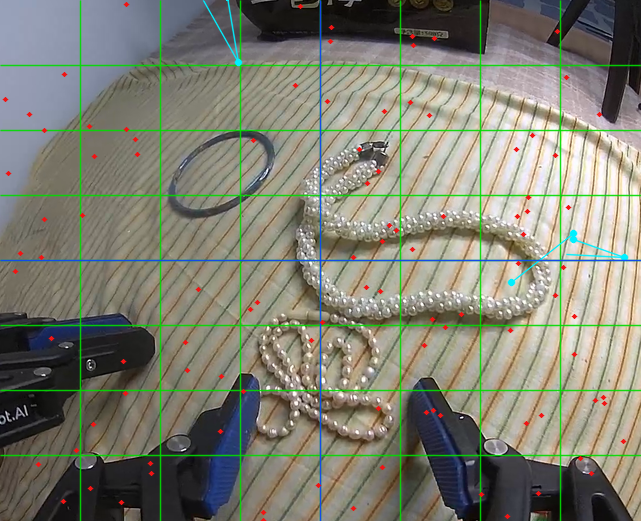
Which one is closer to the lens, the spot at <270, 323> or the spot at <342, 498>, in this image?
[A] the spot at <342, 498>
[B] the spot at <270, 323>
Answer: A
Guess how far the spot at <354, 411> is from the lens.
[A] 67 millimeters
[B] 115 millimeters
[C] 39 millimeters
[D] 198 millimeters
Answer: B
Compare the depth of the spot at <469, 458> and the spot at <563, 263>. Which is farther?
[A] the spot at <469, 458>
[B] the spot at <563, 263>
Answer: B
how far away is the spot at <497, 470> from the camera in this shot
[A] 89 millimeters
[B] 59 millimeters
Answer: B
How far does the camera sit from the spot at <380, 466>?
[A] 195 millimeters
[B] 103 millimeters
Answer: B
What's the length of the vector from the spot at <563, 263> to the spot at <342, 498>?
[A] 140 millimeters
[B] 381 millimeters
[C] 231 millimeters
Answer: A
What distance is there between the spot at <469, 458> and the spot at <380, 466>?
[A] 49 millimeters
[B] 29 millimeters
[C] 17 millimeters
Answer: A
